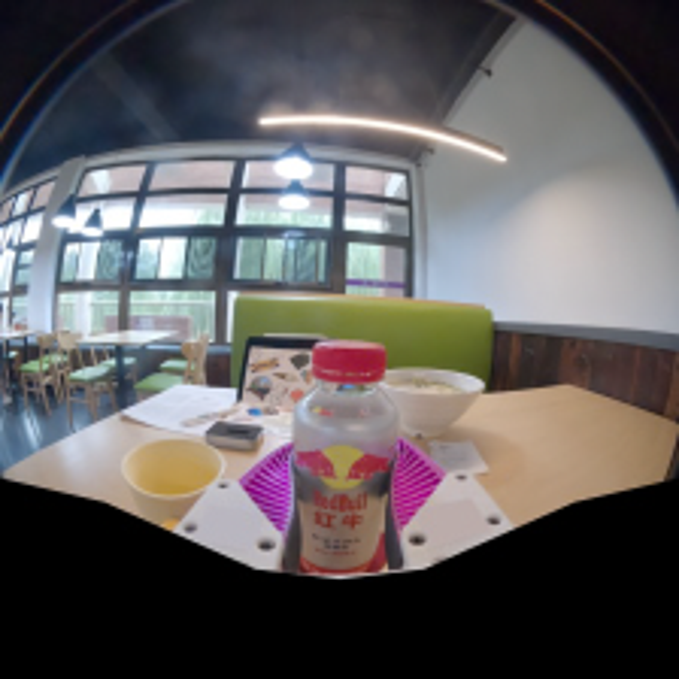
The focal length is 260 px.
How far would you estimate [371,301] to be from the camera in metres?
1.207

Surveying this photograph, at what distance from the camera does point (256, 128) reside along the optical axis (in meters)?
2.308

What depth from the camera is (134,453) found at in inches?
6.16

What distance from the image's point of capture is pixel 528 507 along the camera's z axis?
0.590ft

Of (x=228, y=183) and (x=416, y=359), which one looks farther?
(x=228, y=183)

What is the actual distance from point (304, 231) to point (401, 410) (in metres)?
2.930

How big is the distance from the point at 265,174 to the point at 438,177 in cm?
206.3

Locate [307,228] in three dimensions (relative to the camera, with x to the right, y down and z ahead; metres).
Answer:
(-0.396, -1.291, 2.937)

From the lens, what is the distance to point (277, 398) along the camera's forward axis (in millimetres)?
575

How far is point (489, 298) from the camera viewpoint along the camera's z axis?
1.711 metres

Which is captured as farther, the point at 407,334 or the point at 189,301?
the point at 189,301

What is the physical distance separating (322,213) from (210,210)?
1.387 metres

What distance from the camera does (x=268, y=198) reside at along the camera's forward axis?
110.53 inches

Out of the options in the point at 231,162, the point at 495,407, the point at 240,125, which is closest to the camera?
the point at 495,407

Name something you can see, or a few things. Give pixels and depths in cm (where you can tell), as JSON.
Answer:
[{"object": "white bowl", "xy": [438, 395], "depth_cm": 35.0}, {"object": "pale table", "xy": [562, 441]}, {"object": "yellow bowl", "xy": [168, 465], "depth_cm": 18.4}, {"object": "green booth seat", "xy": [410, 328], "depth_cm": 120.7}, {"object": "clear plastic bottle", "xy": [344, 456]}]

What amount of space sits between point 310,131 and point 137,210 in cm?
235.8

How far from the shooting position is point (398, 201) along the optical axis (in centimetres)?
303.6

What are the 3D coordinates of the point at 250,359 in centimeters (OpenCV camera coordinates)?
(-22.5, 5.2, 62.8)
